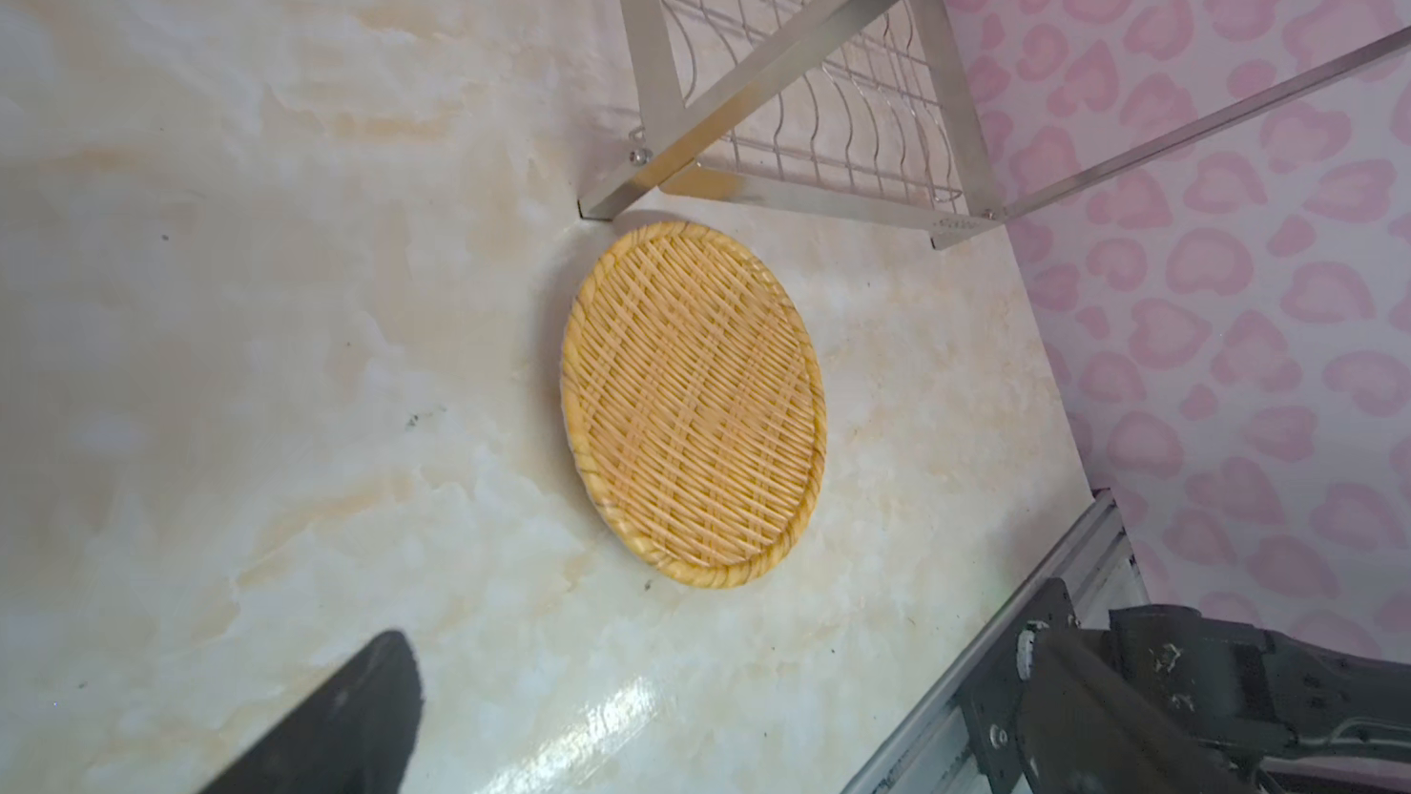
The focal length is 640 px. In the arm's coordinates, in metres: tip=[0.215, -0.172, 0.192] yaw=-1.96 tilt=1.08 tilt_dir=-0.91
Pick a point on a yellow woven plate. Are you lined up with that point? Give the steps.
Yellow woven plate: at (691, 398)
Spot straight below the gripper: (357, 626)
Offset right in the image ≈ 0.139 m
Offset up in the image ≈ 0.098 m
Image right, in the arm's axes = (cos(yaw), sin(yaw)) = (cos(-1.96), sin(-1.96)) = (-0.379, -0.925)
Image up, in the arm's axes = (-sin(yaw), cos(yaw)) = (0.925, -0.379)
Move = offset right × image right + offset up × image up = 0.139 × (-0.379, -0.925) + 0.098 × (0.925, -0.379) = (0.038, -0.166) m
Target = tip + move = (0.215, -0.172) + (0.038, -0.166) = (0.253, -0.338) m
Distance to move = √(0.038² + (-0.166)²) = 0.170 m
Lined up (within 0.02 m)? 0.170 ≥ 0.02, so no
